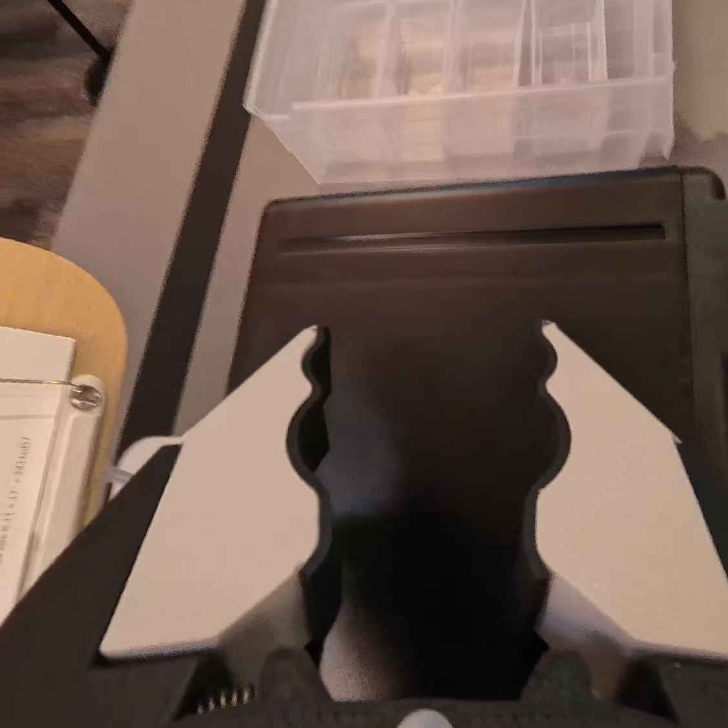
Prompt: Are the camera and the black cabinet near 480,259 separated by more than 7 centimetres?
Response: yes

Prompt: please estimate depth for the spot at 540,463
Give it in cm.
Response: Depth: 14.2 centimetres.

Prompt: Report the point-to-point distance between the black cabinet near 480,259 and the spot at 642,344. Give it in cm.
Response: ~5.7 centimetres

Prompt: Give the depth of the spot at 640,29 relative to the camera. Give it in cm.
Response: The depth is 40.9 centimetres.

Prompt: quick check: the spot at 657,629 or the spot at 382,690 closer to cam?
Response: The spot at 657,629 is nearer the lens.

